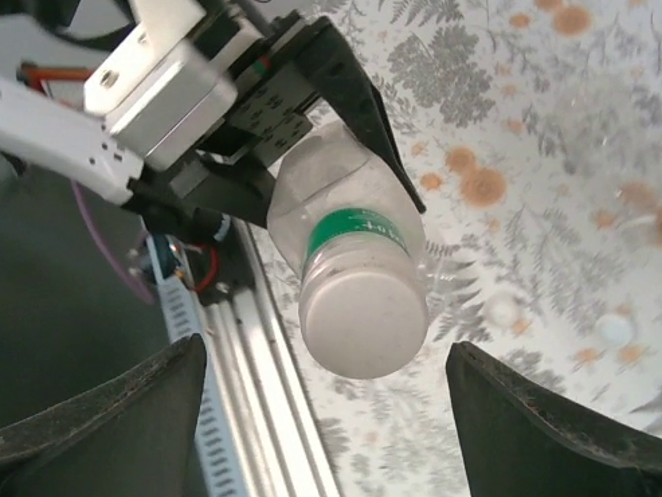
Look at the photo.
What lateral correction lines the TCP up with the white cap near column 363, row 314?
right by 1.1 centimeters
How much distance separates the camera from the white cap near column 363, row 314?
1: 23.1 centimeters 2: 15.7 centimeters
2: 15.7 centimeters
